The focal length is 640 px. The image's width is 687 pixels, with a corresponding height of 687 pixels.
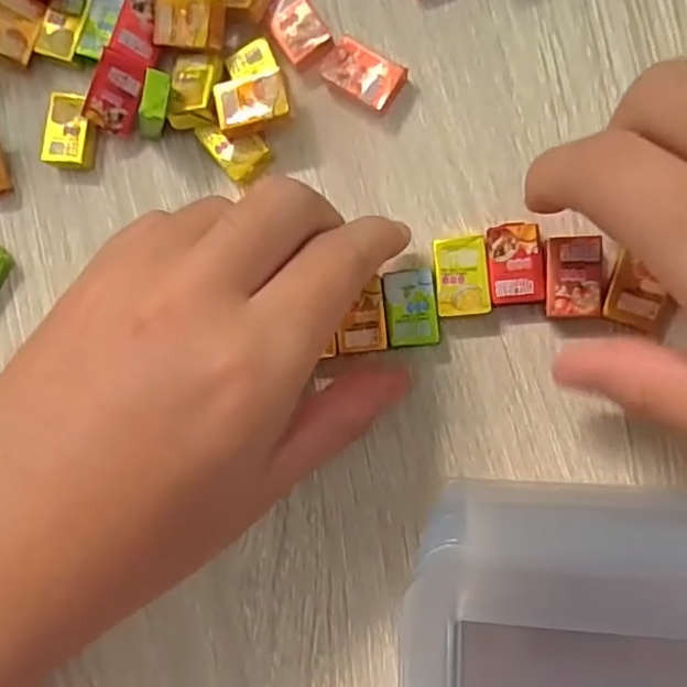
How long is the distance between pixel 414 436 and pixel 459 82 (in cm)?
12.3

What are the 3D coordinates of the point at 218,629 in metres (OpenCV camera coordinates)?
(-0.045, 0.103, 0.231)

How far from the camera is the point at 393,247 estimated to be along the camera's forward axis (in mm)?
193

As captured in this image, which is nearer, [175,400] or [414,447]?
[175,400]

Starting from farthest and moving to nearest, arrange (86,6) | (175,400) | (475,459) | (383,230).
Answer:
1. (86,6)
2. (475,459)
3. (383,230)
4. (175,400)

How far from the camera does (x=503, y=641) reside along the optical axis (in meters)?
0.296

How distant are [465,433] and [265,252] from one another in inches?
3.73

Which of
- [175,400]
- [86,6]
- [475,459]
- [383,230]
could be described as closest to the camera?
[175,400]

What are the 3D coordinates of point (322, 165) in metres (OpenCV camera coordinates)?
(-0.008, -0.063, 0.227)

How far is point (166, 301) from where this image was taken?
153 millimetres

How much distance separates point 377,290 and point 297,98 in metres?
0.077

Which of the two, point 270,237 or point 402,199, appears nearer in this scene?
point 270,237

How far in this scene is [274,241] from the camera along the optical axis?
165 mm

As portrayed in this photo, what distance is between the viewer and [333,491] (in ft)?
0.727

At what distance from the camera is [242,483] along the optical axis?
16.4cm

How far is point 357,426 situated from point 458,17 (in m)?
0.145

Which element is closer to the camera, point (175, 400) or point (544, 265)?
point (175, 400)

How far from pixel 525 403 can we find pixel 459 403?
2.1 centimetres

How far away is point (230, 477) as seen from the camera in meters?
0.159

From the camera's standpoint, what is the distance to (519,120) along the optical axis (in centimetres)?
21.5

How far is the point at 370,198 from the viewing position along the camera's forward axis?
222mm

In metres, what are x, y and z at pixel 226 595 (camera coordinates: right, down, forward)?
(-0.042, 0.091, 0.230)

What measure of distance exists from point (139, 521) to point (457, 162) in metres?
0.151
